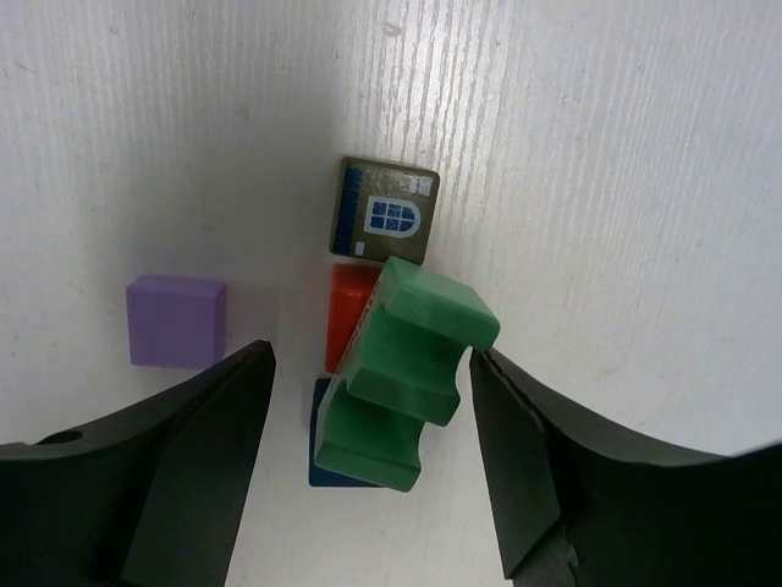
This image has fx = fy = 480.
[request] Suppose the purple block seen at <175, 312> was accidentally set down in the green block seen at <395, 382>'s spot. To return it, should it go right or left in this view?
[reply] Left.
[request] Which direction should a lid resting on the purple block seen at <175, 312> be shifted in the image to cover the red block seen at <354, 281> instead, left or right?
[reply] Right.
